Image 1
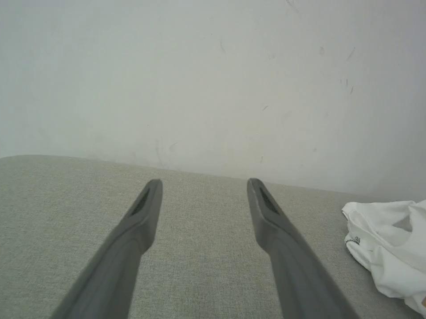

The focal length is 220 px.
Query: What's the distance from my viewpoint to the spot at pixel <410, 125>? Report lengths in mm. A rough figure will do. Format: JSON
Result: {"estimate_mm": 521}
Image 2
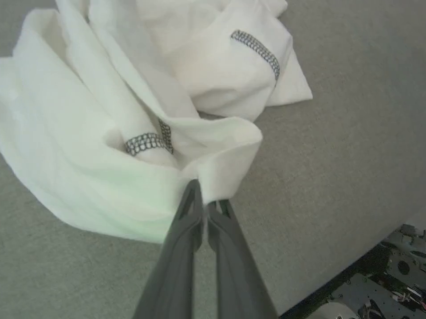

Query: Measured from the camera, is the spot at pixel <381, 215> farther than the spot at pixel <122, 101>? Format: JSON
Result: {"estimate": true}
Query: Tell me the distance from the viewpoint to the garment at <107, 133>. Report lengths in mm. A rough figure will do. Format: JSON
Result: {"estimate_mm": 110}
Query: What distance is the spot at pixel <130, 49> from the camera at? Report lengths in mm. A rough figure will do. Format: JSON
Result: {"estimate_mm": 122}
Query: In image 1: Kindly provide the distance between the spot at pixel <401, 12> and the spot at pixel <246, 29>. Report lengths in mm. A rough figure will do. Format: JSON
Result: {"estimate_mm": 315}
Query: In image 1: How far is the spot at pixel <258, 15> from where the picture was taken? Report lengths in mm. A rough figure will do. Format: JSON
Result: {"estimate_mm": 406}
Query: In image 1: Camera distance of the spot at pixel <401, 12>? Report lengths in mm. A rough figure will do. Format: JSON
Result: {"estimate_mm": 405}
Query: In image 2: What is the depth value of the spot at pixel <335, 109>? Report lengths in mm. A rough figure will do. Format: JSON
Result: {"estimate_mm": 208}
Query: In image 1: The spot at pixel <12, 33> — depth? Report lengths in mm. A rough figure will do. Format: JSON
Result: {"estimate_mm": 402}
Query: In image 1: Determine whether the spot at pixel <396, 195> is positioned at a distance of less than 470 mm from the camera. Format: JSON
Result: {"estimate": false}
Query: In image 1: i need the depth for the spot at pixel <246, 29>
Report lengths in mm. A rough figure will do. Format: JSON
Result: {"estimate_mm": 416}
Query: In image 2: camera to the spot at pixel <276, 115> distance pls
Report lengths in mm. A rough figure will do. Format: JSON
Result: {"estimate_mm": 195}
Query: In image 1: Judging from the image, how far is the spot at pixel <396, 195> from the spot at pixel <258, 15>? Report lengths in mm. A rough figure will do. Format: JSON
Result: {"estimate_mm": 632}
